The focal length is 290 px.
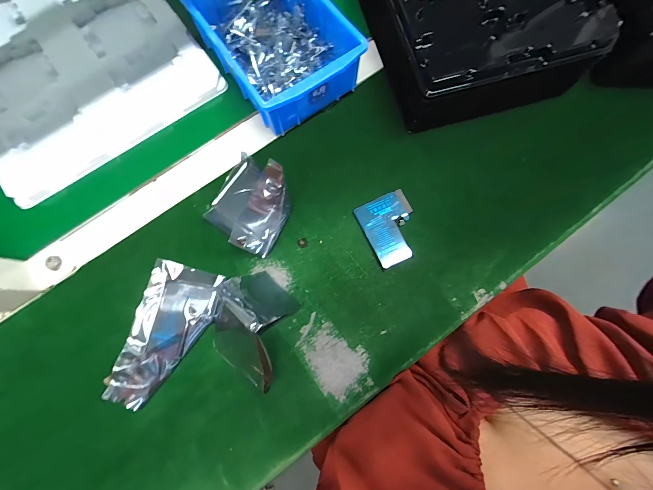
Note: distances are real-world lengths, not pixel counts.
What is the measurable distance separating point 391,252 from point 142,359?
281 millimetres

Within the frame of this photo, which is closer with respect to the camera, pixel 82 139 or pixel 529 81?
pixel 82 139

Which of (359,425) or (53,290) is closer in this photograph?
(359,425)

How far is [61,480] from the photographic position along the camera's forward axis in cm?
28.2

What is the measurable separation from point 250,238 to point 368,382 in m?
0.19

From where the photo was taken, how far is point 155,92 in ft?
1.20

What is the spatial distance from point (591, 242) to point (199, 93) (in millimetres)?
711

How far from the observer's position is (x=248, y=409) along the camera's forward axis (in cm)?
28.9

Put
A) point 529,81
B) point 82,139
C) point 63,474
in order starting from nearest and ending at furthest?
point 63,474, point 82,139, point 529,81

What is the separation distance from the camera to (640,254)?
0.48 meters

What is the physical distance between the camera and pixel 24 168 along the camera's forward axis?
0.34 m

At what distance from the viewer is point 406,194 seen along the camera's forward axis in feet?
1.09

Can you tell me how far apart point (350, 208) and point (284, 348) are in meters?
0.17

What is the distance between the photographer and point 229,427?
28.8cm

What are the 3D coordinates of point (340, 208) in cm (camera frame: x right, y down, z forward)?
(1.6, -4.1, 33.3)

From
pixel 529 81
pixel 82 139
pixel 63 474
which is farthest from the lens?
pixel 529 81

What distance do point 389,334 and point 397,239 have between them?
0.334ft

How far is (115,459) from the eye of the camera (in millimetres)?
288

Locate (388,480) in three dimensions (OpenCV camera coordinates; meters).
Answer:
(0.049, 0.185, 0.229)

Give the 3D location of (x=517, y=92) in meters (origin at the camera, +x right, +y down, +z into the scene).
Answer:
(0.290, -0.231, 0.443)

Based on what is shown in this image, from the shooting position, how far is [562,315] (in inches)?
10.22

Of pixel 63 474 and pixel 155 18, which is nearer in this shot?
pixel 63 474

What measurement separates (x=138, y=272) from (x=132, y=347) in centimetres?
7.8
